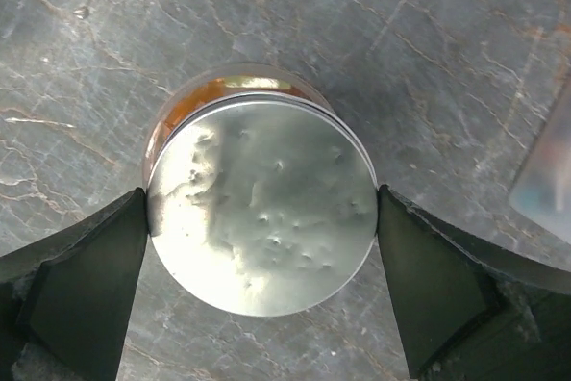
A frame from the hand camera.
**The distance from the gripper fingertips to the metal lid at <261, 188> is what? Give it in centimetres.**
Close to 1.0 cm.

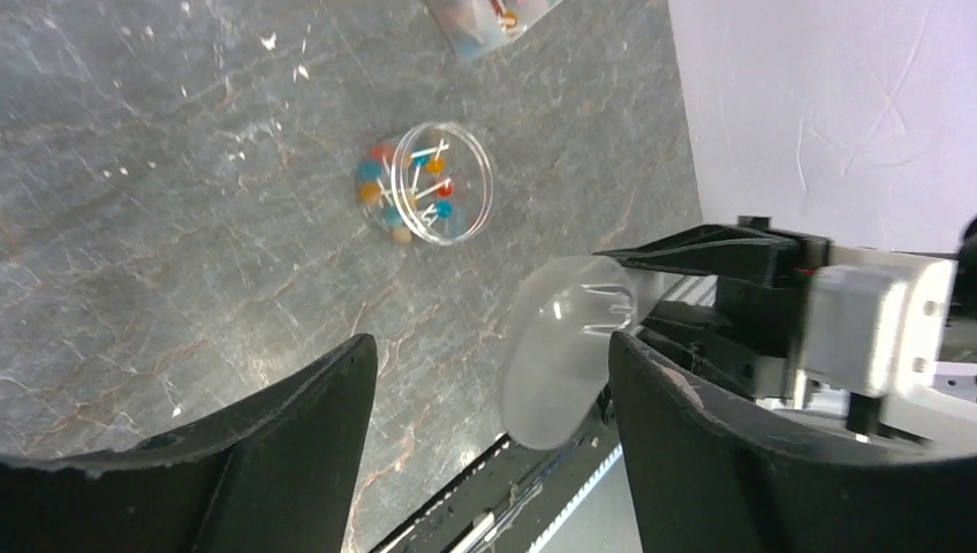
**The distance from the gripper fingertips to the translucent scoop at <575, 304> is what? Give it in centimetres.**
Close to 8.2 cm.

